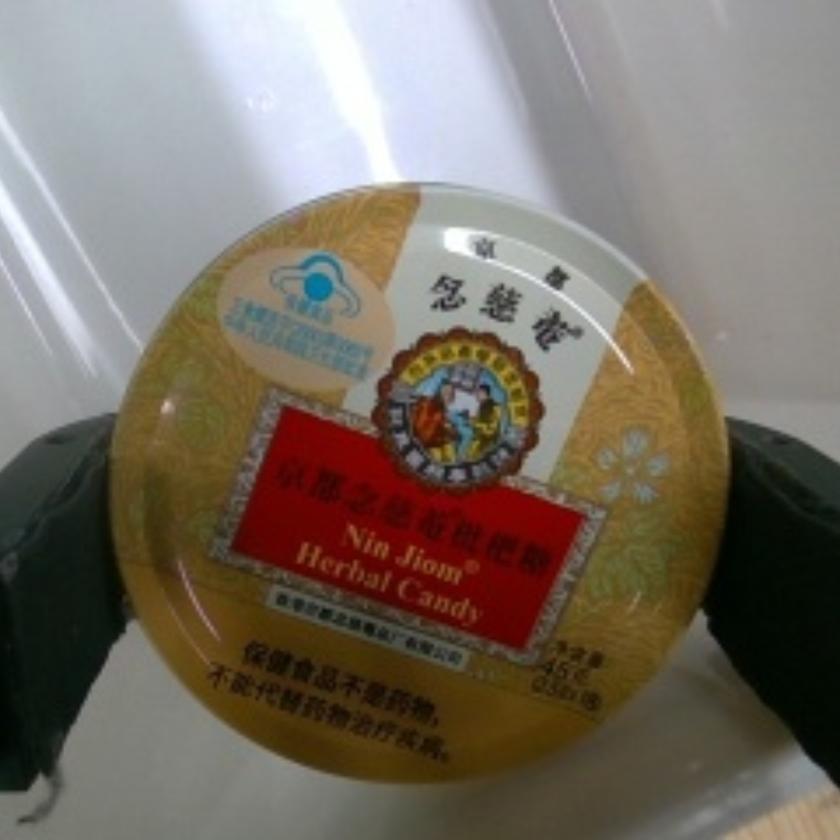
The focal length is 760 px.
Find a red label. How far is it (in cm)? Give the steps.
Pixel: (453, 558)
Edges: (256, 477), (555, 586)
Size in the image = √((555 − 256)² + (586 − 477)²) = 318 px
Physical size ≈ 3.1 cm
Distance from the camera = focal length × physical size / size in the image = 760 × 3.1 / 318 = 7.4 cm
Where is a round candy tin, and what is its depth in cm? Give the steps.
Pixel: (421, 463)
Edges: (113, 483), (726, 483)
Size in the image = 726 − 113 = 613 px
Physical size ≈ 6.0 cm
Distance from the camera = focal length × physical size / size in the image = 760 × 6.0 / 613 = 7.4 cm
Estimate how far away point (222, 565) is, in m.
0.074
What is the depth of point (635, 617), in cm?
7.7
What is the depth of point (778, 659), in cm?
7.6
